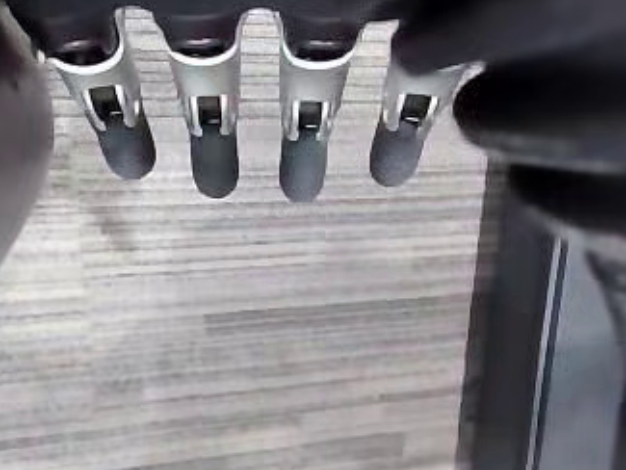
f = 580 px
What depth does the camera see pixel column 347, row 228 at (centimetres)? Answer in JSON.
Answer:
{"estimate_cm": 65.9}
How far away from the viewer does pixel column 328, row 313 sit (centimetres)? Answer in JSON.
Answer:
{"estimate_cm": 66.2}
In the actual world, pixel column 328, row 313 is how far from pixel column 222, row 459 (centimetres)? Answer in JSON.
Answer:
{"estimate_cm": 20.7}
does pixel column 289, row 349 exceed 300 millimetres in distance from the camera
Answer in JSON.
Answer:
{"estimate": true}
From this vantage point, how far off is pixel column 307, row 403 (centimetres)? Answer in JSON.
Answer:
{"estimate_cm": 66.5}
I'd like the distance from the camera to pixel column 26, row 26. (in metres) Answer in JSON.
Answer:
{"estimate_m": 0.106}
